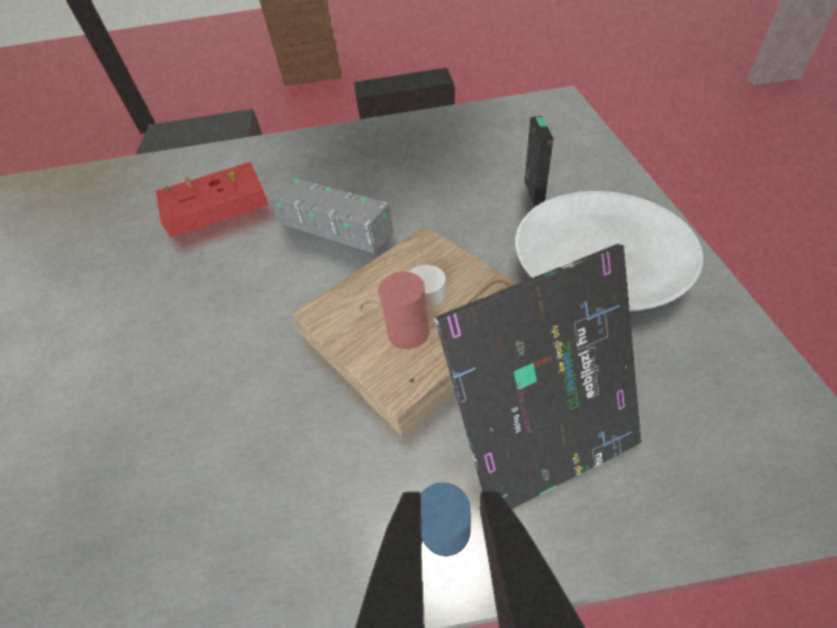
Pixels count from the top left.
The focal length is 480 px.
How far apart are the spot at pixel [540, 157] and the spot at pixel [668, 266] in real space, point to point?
18.6 cm
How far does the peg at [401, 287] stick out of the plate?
6.0 cm
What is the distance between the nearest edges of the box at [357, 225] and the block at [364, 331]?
3.9 cm
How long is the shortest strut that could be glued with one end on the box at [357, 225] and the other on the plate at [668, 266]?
15.1 cm
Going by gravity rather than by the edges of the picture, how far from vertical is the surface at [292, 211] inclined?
1 degree
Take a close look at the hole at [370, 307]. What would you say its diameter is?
2.0 cm
